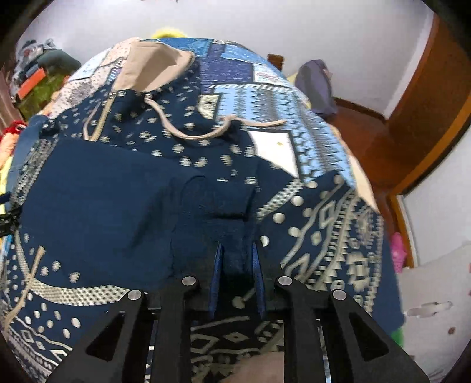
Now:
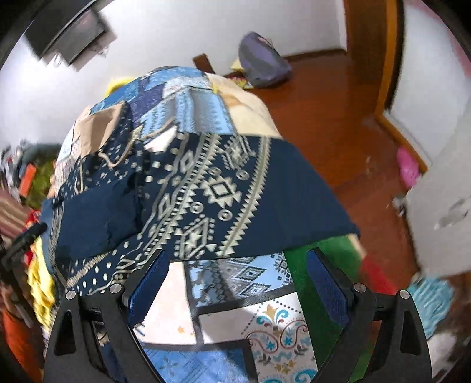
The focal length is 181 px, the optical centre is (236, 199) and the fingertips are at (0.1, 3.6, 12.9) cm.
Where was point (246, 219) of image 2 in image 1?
[370, 308]
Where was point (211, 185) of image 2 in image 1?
[355, 262]
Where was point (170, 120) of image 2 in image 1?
[279, 122]
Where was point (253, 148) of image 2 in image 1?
[375, 227]
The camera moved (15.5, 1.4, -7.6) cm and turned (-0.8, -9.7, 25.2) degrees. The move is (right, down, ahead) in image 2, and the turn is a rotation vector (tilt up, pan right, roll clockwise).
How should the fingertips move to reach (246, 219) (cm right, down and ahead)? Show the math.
Match in image 1: (370, 308)
Lens distortion: too large to triangulate
Depth by eye ≈ 15.9 cm
Right of the camera = (x − centre x) × depth ÷ focal length = (246 − 236) × 15.9 ÷ 181 = 0.9 cm
Down from the camera = (y − centre y) × depth ÷ focal length = (219 − 199) × 15.9 ÷ 181 = 1.8 cm
Offset = (right, down, depth) − fingertips = (0.9, 1.8, 15.9) − (0.1, 3.6, 12.9) = (0.8, -1.8, 3.0) cm
Between the fingers? no
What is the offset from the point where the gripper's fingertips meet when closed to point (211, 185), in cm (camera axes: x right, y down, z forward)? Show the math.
Match in image 1: (355, 262)
Lens distortion: too large to triangulate
Depth by eye ≈ 17.8 cm
Right of the camera = (x − centre x) × depth ÷ focal length = (211 − 236) × 17.8 ÷ 181 = -2.5 cm
Down from the camera = (y − centre y) × depth ÷ focal length = (185 − 199) × 17.8 ÷ 181 = -1.4 cm
Offset = (right, down, depth) − fingertips = (-2.5, -1.4, 17.8) − (0.1, 3.6, 12.9) = (-2.6, -5.0, 4.9) cm
Between the fingers? no
